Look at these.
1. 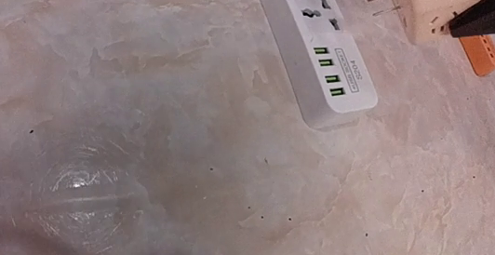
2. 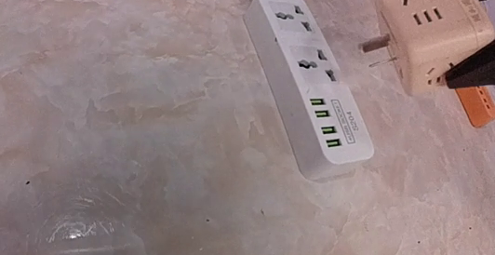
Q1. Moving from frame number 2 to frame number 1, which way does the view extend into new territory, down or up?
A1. down

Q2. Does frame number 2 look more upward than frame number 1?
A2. yes

